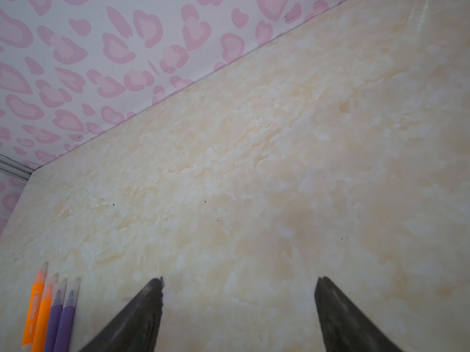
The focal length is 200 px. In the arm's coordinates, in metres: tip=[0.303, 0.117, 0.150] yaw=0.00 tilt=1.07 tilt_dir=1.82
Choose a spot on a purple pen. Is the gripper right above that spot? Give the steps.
Purple pen: pixel (68, 313)
Spot straight below the gripper: (294, 299)
Gap right in the picture ~ -0.346 m
Gap up in the picture ~ -0.018 m
Picture right, in the arm's axes = (cos(yaw), sin(yaw)) = (cos(0.00), sin(0.00)) = (1.000, 0.000)
Picture up, in the arm's axes = (-sin(yaw), cos(yaw)) = (0.000, 1.000)
Move = gap right * picture right + gap up * picture up = -0.346 * (1.000, 0.000) + (-0.018) * (0.000, 1.000) = (-0.346, -0.018) m
Target = tip + move = (0.303, 0.117) + (-0.346, -0.018) = (-0.043, 0.099) m
Length of the move = sqrt((-0.346)**2 + (-0.018)**2) = 0.346 m
Lined up (within 0.02 m)? 0.346 >= 0.02, so no
